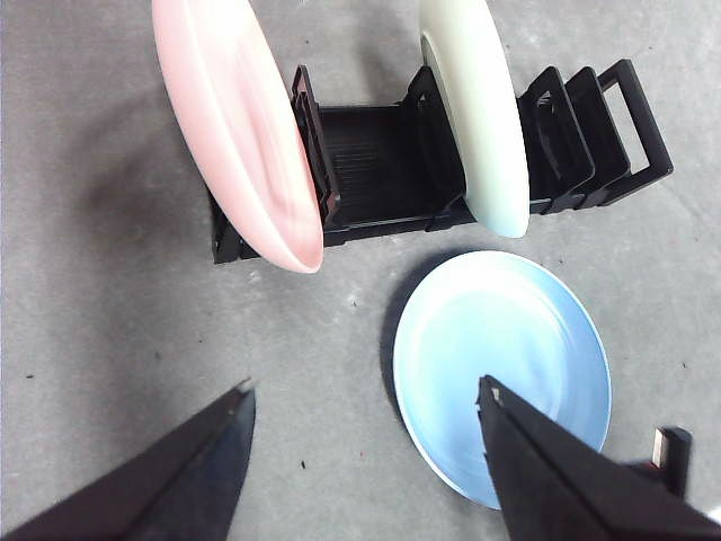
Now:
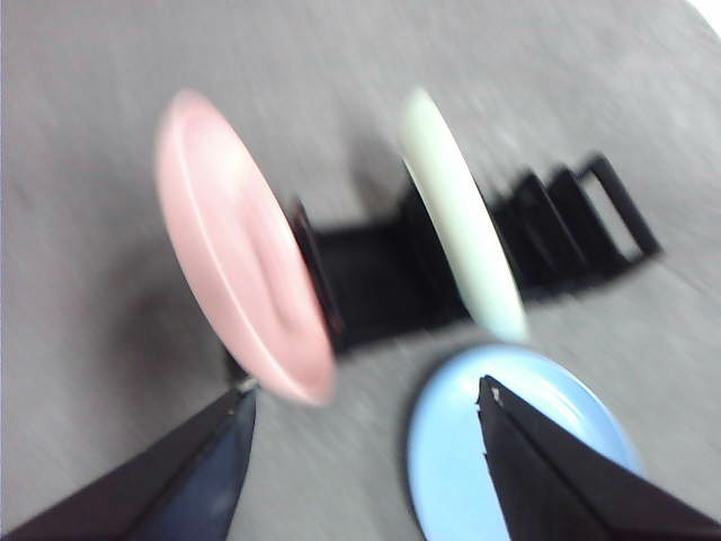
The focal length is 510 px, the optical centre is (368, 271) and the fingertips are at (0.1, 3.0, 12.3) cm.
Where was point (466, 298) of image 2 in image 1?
[474, 198]
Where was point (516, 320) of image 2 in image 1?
[522, 226]
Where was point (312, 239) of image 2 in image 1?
[315, 115]
